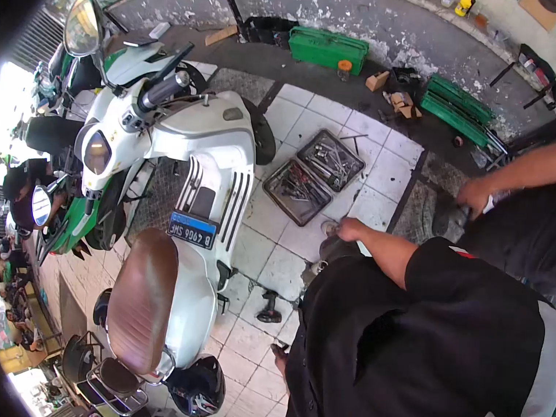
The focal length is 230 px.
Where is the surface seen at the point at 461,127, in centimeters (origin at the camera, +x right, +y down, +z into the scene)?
(115.4, -55.8, 101.5)

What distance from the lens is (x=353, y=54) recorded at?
1.215 metres

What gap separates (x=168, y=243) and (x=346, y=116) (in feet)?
4.253

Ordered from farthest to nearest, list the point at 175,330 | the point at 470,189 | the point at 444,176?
the point at 444,176
the point at 175,330
the point at 470,189

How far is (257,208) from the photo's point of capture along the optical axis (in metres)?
1.422

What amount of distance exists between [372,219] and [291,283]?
2.091 ft

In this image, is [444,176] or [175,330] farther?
[444,176]

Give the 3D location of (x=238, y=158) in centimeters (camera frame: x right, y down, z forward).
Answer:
(-16.9, -20.9, 91.2)

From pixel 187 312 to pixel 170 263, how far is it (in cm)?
29.2

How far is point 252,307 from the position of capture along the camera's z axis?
1.368 m

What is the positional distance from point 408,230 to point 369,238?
96.3cm

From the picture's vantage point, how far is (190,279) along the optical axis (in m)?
0.911

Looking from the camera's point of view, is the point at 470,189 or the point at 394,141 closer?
the point at 470,189

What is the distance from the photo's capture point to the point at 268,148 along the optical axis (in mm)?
1288

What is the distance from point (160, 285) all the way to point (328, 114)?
1.377 m

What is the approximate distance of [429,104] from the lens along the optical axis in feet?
3.705

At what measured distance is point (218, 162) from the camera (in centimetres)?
94.3

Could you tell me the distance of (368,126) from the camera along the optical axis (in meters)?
1.350

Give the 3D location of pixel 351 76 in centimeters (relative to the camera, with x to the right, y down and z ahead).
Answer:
(49.6, -97.1, 136.6)

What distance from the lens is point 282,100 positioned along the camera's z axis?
148.0 cm

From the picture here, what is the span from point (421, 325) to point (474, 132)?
1548 millimetres

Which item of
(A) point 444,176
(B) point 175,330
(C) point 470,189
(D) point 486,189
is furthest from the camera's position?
(A) point 444,176

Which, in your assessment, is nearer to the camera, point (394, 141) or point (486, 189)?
point (486, 189)
